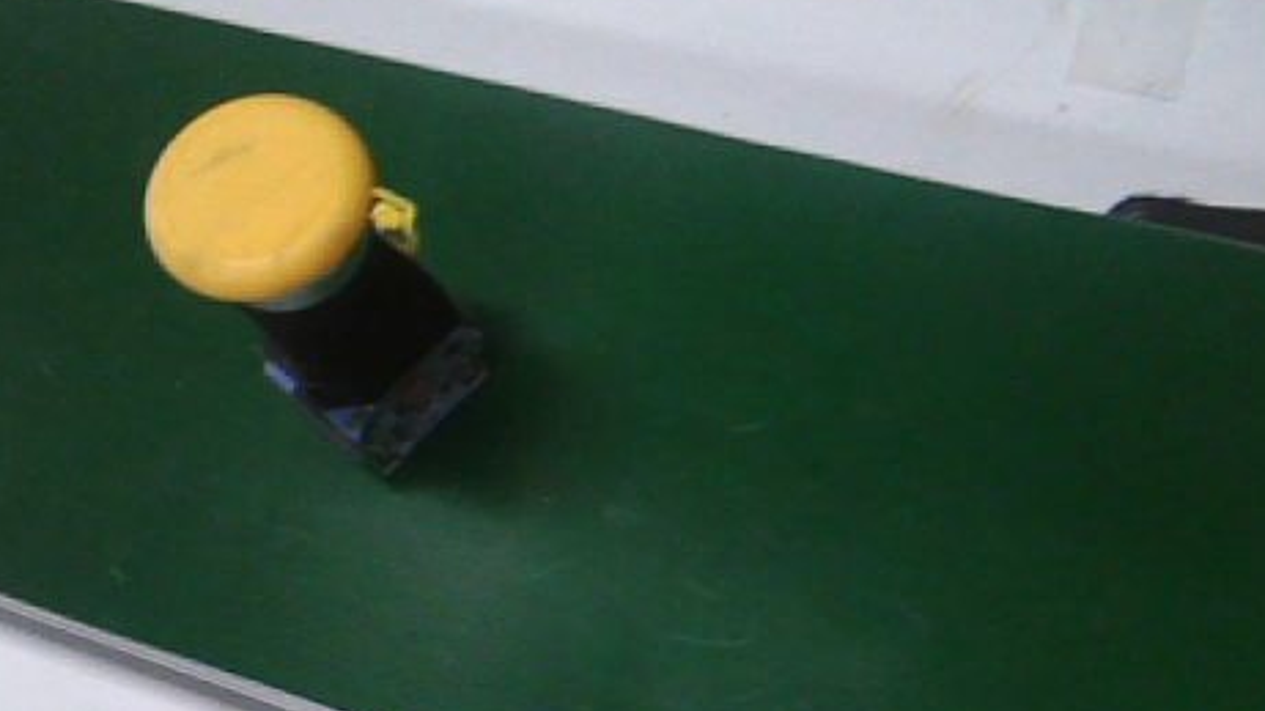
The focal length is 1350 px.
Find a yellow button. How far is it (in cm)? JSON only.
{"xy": [262, 190], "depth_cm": 20.9}
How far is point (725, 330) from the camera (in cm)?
27.9
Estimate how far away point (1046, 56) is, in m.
0.38
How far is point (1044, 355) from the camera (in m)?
0.27
